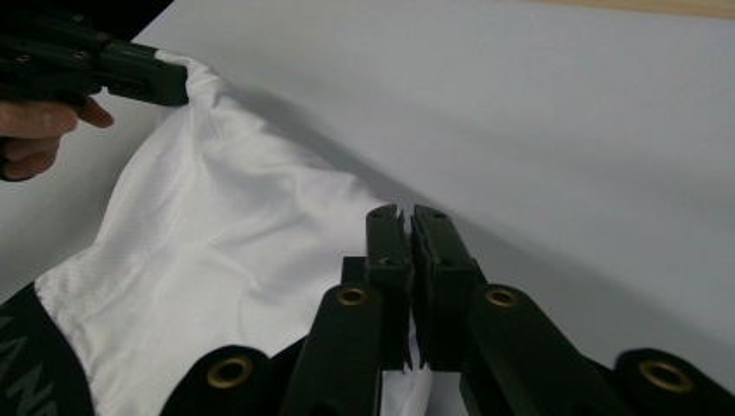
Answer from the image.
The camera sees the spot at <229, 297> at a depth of 181 millimetres.
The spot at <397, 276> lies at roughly 77 millimetres from the camera.
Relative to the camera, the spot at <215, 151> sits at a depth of 200 millimetres.
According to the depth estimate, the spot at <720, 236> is 123 millimetres from the camera.
